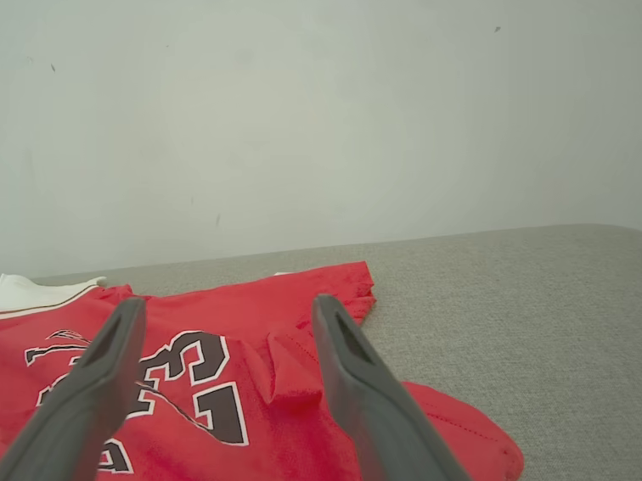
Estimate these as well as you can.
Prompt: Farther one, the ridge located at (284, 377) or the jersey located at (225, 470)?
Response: The ridge

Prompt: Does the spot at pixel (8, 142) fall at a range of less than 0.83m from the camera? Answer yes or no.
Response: Yes

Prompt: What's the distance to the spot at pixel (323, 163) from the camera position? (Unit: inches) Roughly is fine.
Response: 24in

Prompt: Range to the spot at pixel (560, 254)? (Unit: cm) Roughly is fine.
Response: 43cm

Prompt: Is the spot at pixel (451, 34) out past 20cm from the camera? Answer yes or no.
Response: Yes

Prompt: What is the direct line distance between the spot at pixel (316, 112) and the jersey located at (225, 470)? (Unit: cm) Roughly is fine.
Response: 48cm

